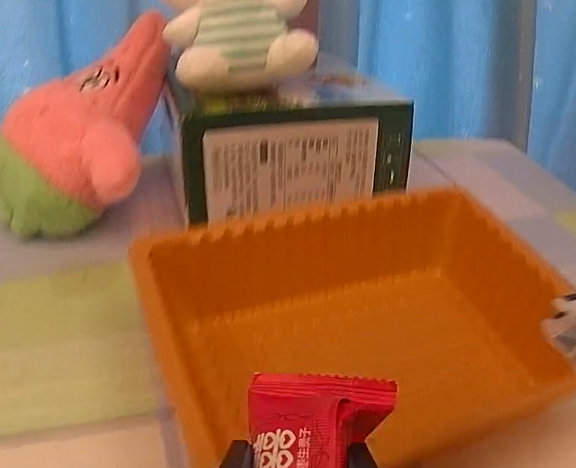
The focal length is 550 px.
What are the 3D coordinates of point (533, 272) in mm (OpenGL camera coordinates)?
(175, -24, -368)

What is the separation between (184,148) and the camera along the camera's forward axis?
1.437 ft

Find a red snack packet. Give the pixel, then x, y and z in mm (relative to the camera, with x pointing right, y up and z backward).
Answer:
(309,444), at (6, -54, -135)

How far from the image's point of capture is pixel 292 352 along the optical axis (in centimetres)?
37.6

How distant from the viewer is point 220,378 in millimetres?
353

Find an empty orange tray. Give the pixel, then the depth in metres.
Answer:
(354,303), 0.419 metres

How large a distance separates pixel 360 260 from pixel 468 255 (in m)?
0.088

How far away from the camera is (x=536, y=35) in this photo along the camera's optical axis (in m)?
0.734

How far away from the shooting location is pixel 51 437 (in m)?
0.307

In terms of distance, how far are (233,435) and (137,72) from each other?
37.4cm

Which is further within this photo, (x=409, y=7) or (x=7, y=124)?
(x=409, y=7)

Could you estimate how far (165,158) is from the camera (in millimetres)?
663

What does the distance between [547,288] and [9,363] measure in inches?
15.29

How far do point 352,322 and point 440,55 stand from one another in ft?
1.827

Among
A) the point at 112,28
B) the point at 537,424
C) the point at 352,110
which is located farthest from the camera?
the point at 112,28

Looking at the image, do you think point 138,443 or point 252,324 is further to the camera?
point 252,324

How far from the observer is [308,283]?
0.419m

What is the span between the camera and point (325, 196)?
49.3cm

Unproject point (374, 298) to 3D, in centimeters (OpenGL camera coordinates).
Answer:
(6.8, -5.0, -42.7)
